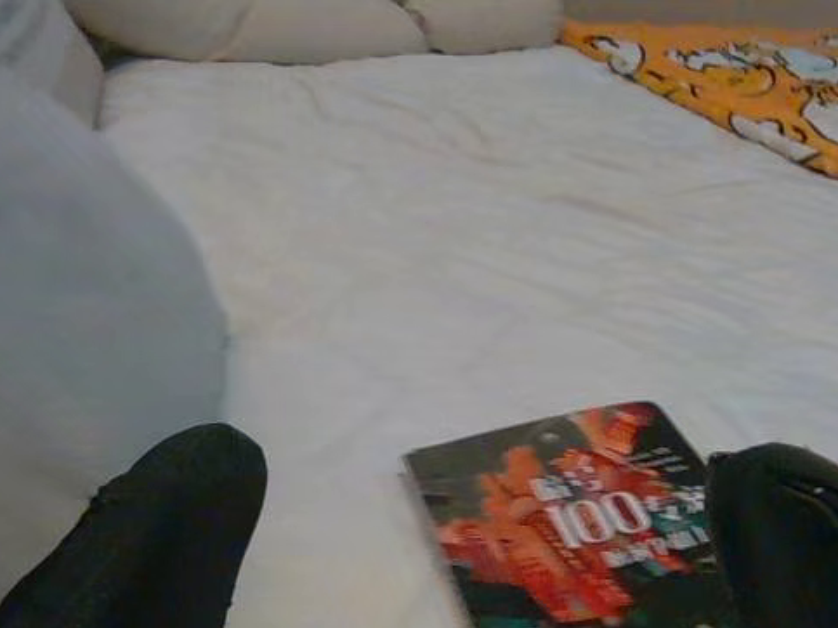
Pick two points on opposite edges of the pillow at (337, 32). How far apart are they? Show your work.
Actual size: about 68.6 cm
Opposite edges: (94, 32), (556, 32)
Apparent size = 556 - 94 = 462 px
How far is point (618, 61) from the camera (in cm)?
105.2
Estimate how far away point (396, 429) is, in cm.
41.1
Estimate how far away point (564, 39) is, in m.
1.157
